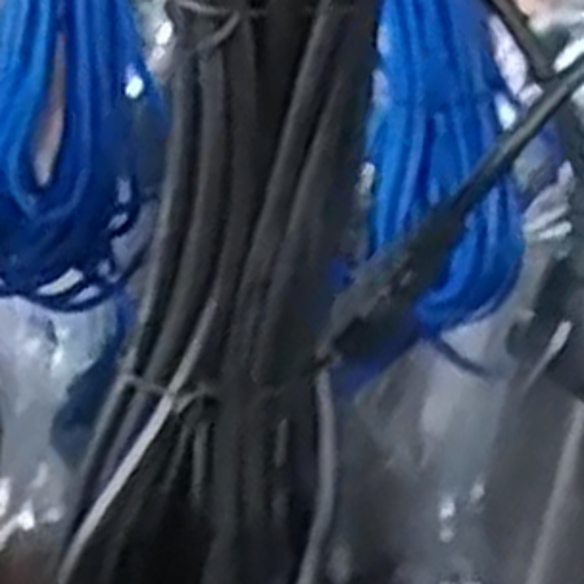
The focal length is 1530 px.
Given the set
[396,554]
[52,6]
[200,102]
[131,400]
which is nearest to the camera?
[200,102]

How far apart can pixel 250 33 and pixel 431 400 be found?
0.502 meters

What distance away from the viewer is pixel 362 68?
1.381 feet

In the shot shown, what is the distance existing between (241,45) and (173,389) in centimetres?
11.1

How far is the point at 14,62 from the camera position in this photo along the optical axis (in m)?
0.731

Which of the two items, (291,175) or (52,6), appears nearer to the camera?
(291,175)

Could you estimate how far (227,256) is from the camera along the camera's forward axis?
1.446 ft

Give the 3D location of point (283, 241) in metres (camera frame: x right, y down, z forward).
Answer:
(-0.003, -0.015, 0.441)

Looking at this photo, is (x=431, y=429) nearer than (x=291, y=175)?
No

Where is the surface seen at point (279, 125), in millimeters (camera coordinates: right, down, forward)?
(-3, -46, 422)

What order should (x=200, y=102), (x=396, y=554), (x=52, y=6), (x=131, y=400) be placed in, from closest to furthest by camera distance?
1. (x=200, y=102)
2. (x=131, y=400)
3. (x=52, y=6)
4. (x=396, y=554)

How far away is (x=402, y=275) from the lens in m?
0.497

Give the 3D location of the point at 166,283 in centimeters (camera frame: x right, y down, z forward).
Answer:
(-3.7, -0.3, 44.8)

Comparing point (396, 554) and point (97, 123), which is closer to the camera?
point (97, 123)

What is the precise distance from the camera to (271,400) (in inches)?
18.33

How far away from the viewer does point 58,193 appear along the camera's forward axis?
2.539ft

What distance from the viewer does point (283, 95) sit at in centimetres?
41.6

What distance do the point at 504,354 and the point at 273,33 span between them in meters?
0.506

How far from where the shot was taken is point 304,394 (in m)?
0.471

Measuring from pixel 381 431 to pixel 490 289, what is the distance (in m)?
0.126

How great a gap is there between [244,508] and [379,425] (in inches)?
14.08

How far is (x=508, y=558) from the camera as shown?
2.741 feet

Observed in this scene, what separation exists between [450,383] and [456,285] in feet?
0.542
